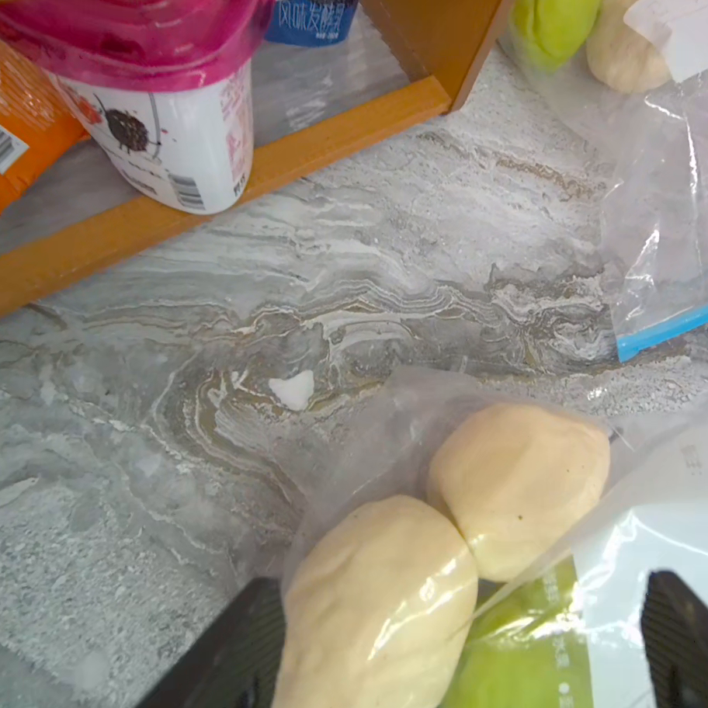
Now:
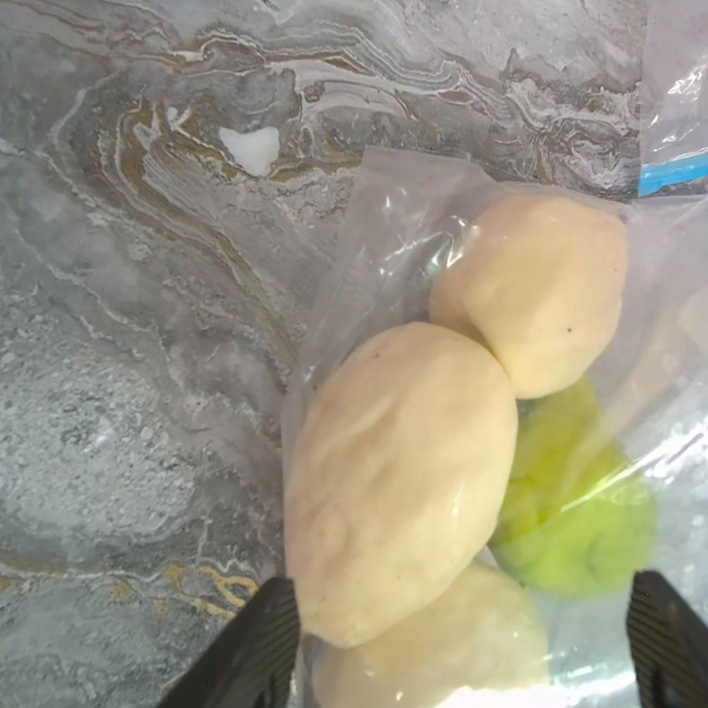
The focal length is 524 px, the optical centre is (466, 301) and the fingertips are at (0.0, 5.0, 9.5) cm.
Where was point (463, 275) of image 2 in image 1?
[443, 461]
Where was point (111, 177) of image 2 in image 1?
[192, 433]
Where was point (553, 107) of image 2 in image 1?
[533, 302]
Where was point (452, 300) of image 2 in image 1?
[435, 482]
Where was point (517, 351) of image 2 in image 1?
[477, 531]
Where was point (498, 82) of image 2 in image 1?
[484, 293]
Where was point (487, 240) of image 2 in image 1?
[461, 433]
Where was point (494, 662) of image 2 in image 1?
out of view
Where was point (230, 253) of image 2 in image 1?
[280, 477]
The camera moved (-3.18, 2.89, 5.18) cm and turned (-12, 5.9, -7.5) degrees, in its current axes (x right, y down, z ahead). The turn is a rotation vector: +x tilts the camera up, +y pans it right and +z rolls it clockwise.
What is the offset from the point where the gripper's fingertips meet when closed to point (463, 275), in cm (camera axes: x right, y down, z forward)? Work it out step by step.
Match in image 1: (443, 461)
Lens distortion: small, but non-square pixels can throw off triangulation
Depth by eye ≈ 18.1 cm
Right of the camera = (x - centre x) * depth / focal length = (463 - 466) * 18.1 / 524 = -0.1 cm
Down from the camera = (y - centre y) * depth / focal length = (275 - 301) * 18.1 / 524 = -0.9 cm
From the fingertips = (right, down, depth) - fingertips = (-0.1, -0.9, 18.1) - (0.0, 5.0, 9.5) = (-0.1, -5.9, 8.6) cm
Between the fingers? no
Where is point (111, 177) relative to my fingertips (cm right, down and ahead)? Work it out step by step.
Match in image 1: (192, 433)
Lens distortion: small, but non-square pixels can throw off triangulation
Depth by eye ≈ 17.9 cm
Right of the camera ≈ -12.2 cm
Down from the camera ≈ -4.0 cm
From the fingertips = (right, down, depth) - fingertips = (-12.2, -4.0, 17.9) - (0.0, 5.0, 9.5) = (-12.2, -9.0, 8.4) cm
Between the fingers? no
